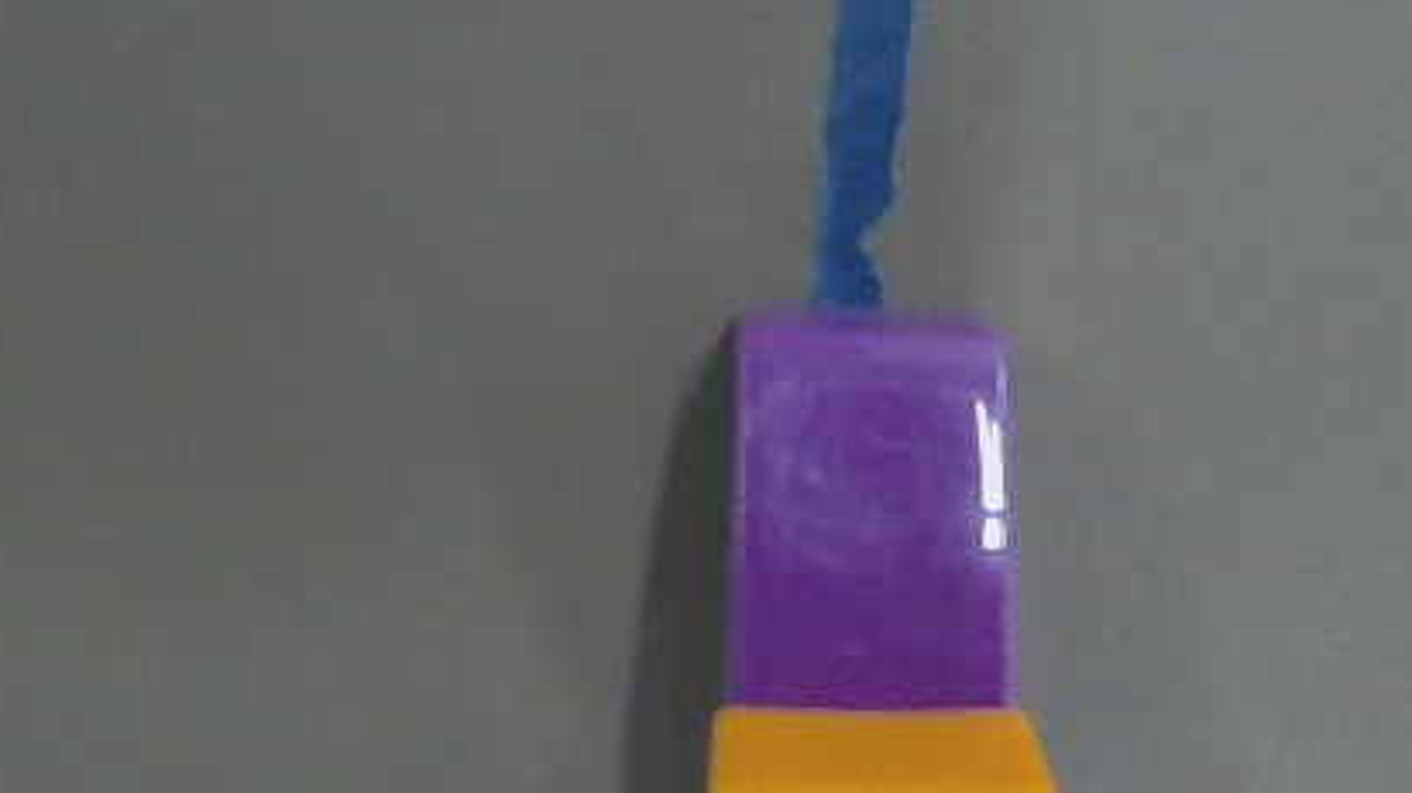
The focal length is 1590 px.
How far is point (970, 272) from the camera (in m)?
0.201
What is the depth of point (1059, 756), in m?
0.207
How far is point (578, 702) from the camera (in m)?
0.206
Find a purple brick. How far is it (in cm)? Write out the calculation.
Pixel: (870, 520)
Edges: (733, 508), (1007, 512)
Size in the image = sqrt((1007 - 733)**2 + (512 - 508)**2) = 274 px
Actual size ~ 3.0 cm
Depth = focal length * actual size / size in the image = 1590 * 3.0 / 274 = 17.4 cm
